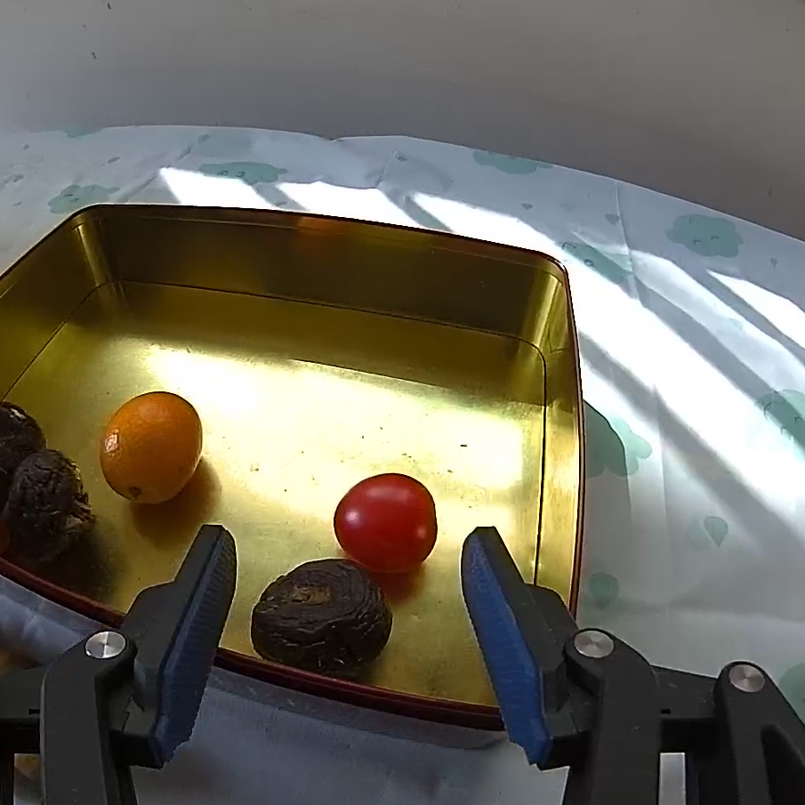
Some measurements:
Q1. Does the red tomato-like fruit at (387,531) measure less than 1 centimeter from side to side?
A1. No

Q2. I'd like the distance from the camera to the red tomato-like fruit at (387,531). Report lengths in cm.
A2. About 15.5 centimeters

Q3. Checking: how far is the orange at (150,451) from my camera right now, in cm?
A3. About 17.1 centimeters

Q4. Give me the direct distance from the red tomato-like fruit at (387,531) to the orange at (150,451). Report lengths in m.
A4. About 0.080 meters

